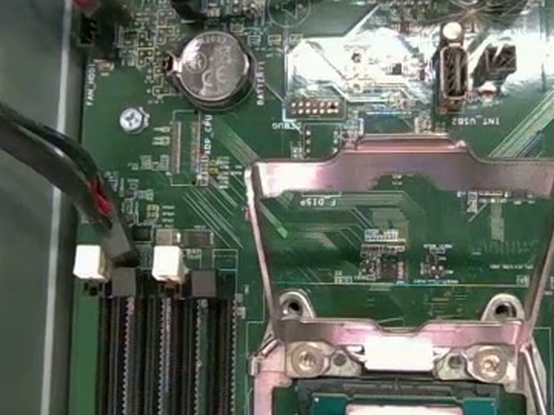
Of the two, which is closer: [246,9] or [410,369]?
[410,369]

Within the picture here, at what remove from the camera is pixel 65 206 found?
0.570ft

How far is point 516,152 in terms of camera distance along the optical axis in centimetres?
15.9

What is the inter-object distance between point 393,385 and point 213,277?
0.053 m

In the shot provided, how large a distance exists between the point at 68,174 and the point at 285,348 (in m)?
0.070

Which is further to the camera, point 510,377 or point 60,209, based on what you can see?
point 60,209

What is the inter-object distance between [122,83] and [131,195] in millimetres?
33

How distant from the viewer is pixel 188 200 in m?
0.173

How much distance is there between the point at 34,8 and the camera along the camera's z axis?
0.524 feet

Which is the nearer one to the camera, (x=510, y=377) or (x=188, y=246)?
(x=510, y=377)

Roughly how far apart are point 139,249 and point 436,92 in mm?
93

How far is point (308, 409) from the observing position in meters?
0.159

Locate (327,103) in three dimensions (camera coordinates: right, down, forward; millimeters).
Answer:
(14, -29, 169)

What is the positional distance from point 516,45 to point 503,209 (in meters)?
0.045

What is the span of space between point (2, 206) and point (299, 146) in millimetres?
76

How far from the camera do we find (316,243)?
166mm

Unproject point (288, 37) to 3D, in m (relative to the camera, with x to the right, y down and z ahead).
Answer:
(0.003, -0.048, 0.172)

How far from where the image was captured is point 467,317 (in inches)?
6.24

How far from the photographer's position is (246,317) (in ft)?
0.551

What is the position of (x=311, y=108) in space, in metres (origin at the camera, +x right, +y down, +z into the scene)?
(0.010, -0.028, 0.169)

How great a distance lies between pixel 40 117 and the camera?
6.48 inches
